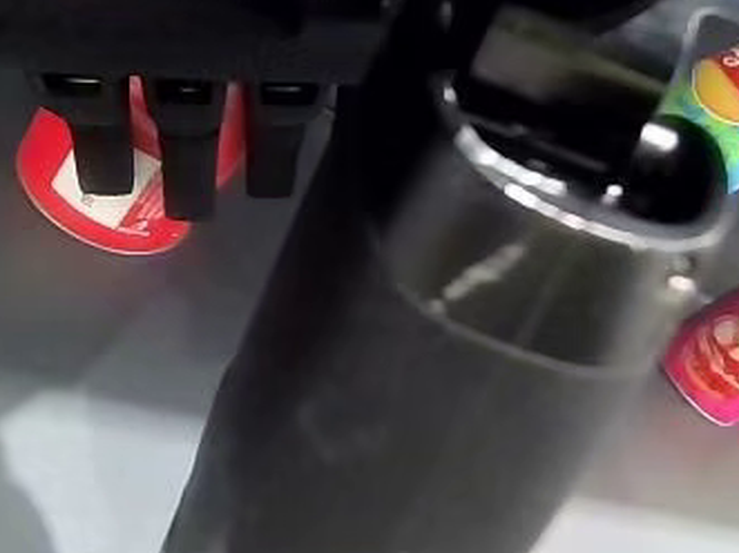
Is the surface at [117, 545] more in the foreground than the surface at [735, 549]?
Yes

What distance separates the surface at [735, 549] from the surface at [202, 371]? Tell me briefly.
About 23.6 centimeters.

What depth would a depth sensor at the camera report for the surface at [586, 464]? Answer in a sentence.
I'd estimate 6.6 centimeters.

Tell me whether the surface at [202, 371] is closer to the camera than the surface at [280, 333].
No

distance from camera to the surface at [304, 18]? Tell me briefly.
5.9 centimeters.

Checking: how far is the surface at [199, 487] from my camera right now? Answer in a sentence.
It's roughly 8.0 centimeters from the lens.

Between the surface at [586, 464] and the surface at [280, 333], how far is it? Tell me briefly.
Around 3.0 centimeters.

